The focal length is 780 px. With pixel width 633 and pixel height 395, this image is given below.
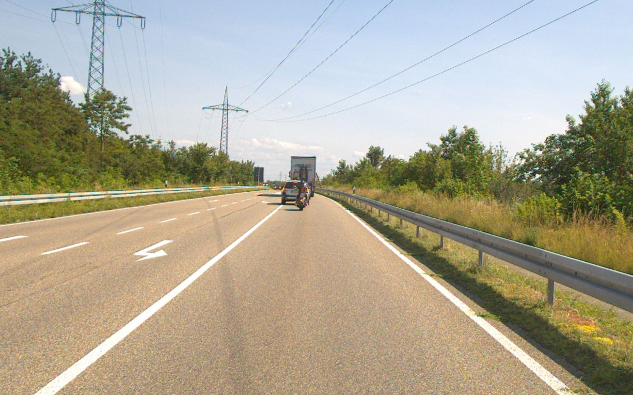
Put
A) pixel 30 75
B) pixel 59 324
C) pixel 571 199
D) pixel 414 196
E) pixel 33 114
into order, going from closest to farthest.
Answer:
1. pixel 59 324
2. pixel 571 199
3. pixel 414 196
4. pixel 33 114
5. pixel 30 75

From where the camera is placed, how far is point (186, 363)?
261 inches

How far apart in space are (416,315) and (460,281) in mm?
3288

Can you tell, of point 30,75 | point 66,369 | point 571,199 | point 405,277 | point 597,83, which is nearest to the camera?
point 66,369

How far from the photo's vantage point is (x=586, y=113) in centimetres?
4161

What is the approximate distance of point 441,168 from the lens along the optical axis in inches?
2500

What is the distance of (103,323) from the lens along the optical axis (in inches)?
329

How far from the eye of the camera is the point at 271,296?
10621 millimetres

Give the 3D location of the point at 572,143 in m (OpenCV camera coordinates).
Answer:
(13.94, -2.82, 42.00)

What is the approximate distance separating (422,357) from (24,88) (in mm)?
56808

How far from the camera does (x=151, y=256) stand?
50.9 feet

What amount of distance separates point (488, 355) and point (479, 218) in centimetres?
2188

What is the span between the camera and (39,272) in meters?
12.8

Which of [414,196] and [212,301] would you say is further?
[414,196]

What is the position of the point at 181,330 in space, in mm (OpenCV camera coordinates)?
(-1396, 1318, 8208)

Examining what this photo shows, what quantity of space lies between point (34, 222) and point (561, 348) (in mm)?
21445

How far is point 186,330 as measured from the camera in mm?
8043

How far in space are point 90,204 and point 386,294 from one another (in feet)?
83.7

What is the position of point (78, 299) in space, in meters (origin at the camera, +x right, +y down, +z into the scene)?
(-3.00, 1.22, 10.01)

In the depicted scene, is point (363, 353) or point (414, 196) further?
point (414, 196)

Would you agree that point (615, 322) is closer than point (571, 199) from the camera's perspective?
Yes

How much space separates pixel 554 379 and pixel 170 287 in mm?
6411

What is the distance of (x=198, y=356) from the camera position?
6.94 metres
